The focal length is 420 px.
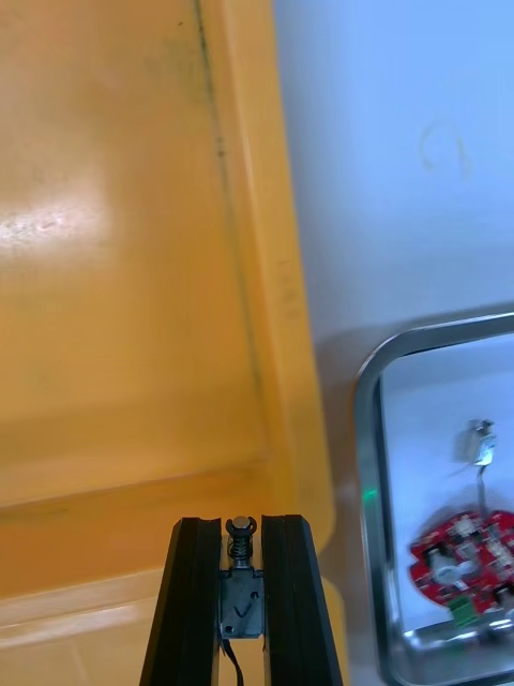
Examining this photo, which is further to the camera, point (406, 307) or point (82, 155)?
point (406, 307)

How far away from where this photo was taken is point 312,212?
0.723ft

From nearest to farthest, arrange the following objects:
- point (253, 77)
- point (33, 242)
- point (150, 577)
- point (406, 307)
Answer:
1. point (253, 77)
2. point (150, 577)
3. point (33, 242)
4. point (406, 307)

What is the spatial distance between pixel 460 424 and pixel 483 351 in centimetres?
4.8

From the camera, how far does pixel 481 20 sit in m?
0.20

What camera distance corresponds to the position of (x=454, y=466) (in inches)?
10.48

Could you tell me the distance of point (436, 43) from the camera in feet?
0.67

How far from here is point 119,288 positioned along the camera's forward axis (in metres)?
0.22

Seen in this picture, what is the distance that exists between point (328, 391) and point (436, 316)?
0.248ft

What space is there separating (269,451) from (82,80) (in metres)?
0.22

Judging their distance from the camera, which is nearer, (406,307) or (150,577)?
(150,577)

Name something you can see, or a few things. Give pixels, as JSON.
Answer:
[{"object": "black cable", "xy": [230, 653]}]

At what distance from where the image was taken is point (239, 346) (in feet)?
0.77

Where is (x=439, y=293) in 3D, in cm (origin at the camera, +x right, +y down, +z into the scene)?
(10.9, -2.2, 23.7)

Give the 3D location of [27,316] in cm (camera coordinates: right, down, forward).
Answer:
(-11.5, -0.8, 22.0)

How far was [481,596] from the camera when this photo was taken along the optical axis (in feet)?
0.94

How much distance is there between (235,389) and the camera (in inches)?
9.46

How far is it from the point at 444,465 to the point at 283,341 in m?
0.17
